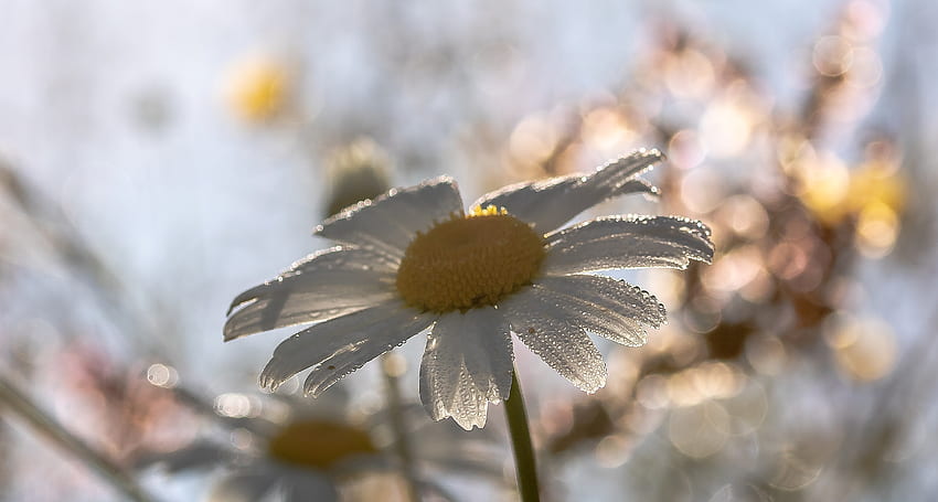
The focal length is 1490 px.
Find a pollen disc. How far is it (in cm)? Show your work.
Location: (469, 262)
Endpoints: (397, 285), (542, 237)
Size in pixels = sqrt((542 - 397)^2 + (285 - 237)^2) = 153 px
Physical size: about 1.2 cm
Distance from the camera = focal length * physical size / size in pixels = 1490 * 1.2 / 153 = 11.7 cm
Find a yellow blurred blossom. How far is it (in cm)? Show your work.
Location: (257, 88)
Endpoints: (237, 115), (278, 61)
Size in pixels = sqrt((278 - 237)^2 + (115 - 61)^2) = 68 px
Physical size: about 1.4 cm
Distance from the camera = focal length * physical size / size in pixels = 1490 * 1.4 / 68 = 30.7 cm
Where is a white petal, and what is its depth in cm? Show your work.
Location: (573, 191)
Endpoints: (473, 204), (663, 156)
Size in pixels = sqrt((663 - 473)^2 + (204 - 156)^2) = 196 px
Physical size: about 1.6 cm
Distance from the camera = focal length * physical size / size in pixels = 1490 * 1.6 / 196 = 12.2 cm
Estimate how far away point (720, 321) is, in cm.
16.1
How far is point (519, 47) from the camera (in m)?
0.277
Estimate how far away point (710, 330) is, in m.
0.160
